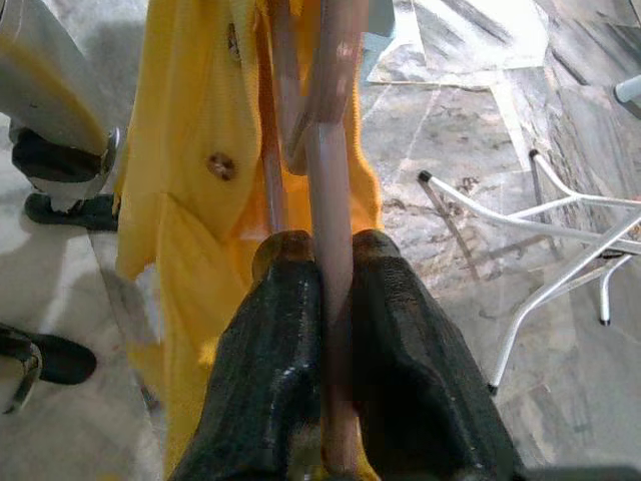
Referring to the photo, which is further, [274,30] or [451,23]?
[451,23]

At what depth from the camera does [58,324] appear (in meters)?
0.673

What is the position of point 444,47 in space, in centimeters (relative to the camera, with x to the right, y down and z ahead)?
(37.6, -57.1, 122.2)

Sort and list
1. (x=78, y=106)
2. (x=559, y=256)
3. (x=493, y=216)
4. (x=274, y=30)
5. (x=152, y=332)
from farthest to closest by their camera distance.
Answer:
(x=559, y=256), (x=493, y=216), (x=152, y=332), (x=78, y=106), (x=274, y=30)

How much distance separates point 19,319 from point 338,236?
2.510ft

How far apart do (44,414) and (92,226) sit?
12.18 inches

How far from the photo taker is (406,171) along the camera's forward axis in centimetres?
105.6

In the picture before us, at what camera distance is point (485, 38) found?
4.299ft

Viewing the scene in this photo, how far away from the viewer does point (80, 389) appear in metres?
0.666

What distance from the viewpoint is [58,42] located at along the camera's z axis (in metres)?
0.334

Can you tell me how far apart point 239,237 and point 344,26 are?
11.3 centimetres

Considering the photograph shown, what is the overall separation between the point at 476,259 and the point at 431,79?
0.529m

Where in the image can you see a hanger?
(327, 151)

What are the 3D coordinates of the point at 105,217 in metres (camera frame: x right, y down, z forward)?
(-0.378, -0.032, 0.713)

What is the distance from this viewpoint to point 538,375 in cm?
107.3

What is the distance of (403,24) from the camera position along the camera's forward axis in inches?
46.29

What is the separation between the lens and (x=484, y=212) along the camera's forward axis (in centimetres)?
99.7

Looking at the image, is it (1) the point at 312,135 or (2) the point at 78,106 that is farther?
(2) the point at 78,106
